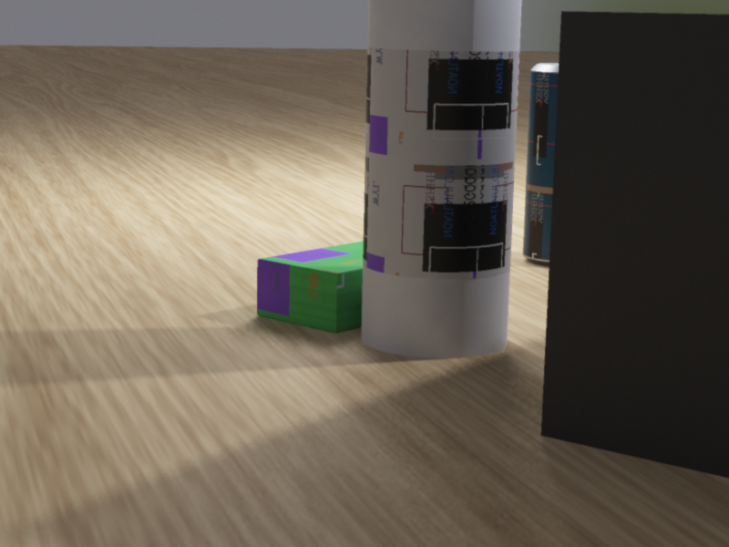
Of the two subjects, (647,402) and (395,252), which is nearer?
(647,402)

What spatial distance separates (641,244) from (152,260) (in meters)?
0.469

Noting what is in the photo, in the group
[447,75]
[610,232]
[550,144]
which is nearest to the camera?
[610,232]

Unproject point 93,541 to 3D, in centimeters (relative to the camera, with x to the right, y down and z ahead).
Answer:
(-8.7, 8.6, 44.4)

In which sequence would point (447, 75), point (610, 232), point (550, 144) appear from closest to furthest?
point (610, 232) → point (447, 75) → point (550, 144)

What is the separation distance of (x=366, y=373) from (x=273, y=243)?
1.172 ft

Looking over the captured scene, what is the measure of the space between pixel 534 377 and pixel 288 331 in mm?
146

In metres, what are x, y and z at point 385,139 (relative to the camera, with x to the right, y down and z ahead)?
(0.010, -0.065, 0.676)

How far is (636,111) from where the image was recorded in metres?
0.519

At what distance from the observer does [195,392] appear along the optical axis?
24.22 inches

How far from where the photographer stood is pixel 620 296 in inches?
21.02

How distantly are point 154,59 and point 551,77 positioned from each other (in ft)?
10.549

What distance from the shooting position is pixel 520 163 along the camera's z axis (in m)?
1.545

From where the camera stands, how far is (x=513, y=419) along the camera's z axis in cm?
58.5

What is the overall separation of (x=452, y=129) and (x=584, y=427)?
17.7 cm

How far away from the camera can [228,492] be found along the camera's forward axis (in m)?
0.491

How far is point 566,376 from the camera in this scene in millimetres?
553

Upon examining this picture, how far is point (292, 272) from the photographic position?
74.5 centimetres

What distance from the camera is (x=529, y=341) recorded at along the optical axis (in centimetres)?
72.3

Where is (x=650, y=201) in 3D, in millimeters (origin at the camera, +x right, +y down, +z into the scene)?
(108, -27, 521)

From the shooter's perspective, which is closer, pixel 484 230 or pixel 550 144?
pixel 484 230

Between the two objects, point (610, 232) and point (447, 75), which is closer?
point (610, 232)

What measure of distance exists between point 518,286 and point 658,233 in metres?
0.344
